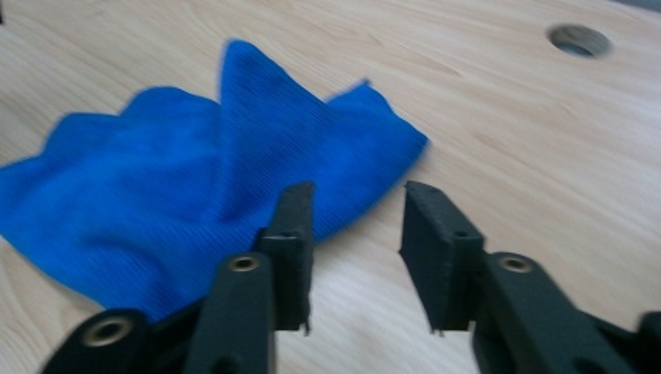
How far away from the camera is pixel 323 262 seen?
17.8 cm

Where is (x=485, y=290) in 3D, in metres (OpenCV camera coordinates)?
(0.031, 0.021, 0.067)

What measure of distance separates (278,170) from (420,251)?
4.38 inches

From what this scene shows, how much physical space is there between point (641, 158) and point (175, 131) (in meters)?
0.294

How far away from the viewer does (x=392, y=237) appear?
18.5 cm

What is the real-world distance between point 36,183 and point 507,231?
0.859ft

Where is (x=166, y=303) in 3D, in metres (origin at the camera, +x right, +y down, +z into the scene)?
(-0.074, 0.053, 0.152)

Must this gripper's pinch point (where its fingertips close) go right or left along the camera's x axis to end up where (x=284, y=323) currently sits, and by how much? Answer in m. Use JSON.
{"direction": "left", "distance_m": 0.019}

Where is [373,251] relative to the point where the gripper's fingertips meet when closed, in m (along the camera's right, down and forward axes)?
(0.014, 0.028, 0.069)

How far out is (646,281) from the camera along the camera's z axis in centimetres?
16.9

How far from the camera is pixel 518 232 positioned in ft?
0.609

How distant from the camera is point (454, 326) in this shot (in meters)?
0.077

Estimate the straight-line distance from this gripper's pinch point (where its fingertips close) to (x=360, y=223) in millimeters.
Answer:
80

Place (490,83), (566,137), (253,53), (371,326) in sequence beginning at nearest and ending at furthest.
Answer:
(371,326)
(253,53)
(566,137)
(490,83)

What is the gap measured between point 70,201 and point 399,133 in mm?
184

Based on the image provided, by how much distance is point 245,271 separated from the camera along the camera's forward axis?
0.218 ft

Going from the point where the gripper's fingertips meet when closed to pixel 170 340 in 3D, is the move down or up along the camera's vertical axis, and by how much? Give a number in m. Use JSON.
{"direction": "down", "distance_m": 0.022}

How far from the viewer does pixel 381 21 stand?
1.012ft

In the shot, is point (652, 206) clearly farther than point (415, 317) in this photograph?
Yes

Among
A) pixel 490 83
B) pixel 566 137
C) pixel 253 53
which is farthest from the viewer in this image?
pixel 490 83

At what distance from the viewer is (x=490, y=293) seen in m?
0.065

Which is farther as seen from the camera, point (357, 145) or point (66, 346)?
point (357, 145)

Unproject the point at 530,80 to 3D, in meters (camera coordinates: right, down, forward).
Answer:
(0.154, -0.082, 0.259)

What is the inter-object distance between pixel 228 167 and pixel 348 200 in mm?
65

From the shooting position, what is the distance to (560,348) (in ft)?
0.157

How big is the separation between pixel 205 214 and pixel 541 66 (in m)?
0.275

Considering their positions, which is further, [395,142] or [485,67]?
[485,67]
